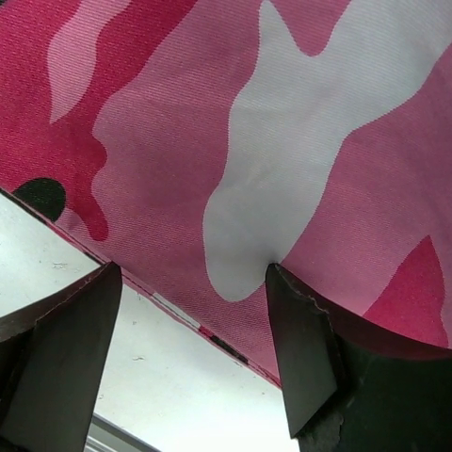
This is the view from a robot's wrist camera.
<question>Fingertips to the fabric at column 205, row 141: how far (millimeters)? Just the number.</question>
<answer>57</answer>
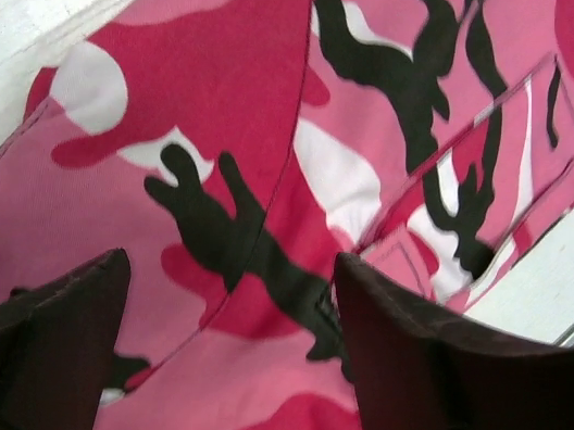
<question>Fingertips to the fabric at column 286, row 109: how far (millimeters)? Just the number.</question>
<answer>88</answer>
